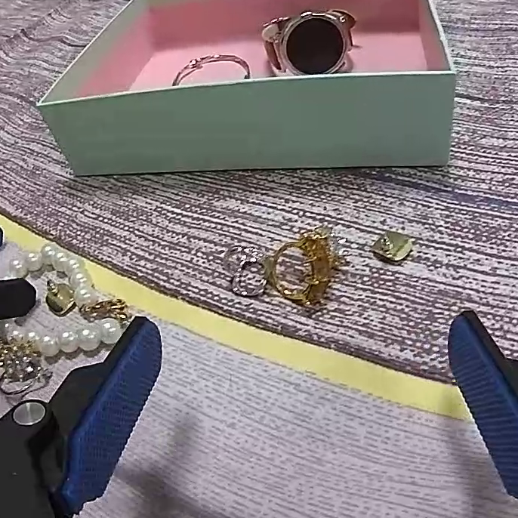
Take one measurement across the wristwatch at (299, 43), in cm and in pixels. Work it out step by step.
Actual span ≈ 5.1 cm
Edges: (265, 47), (351, 39)
Span in the image = sqrt((351 - 265)^2 + (47 - 39)^2) = 86 px
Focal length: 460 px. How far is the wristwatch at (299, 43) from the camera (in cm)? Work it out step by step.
Distance from the camera = focal length * actual span / span in the image = 460 * 5.1 / 86 = 27.3 cm
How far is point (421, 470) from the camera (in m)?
0.11
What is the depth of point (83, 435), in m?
0.07
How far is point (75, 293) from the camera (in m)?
0.18
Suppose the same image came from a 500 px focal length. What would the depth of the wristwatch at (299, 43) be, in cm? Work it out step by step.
Distance from the camera = focal length * actual span / span in the image = 500 * 5.1 / 86 = 29.7 cm
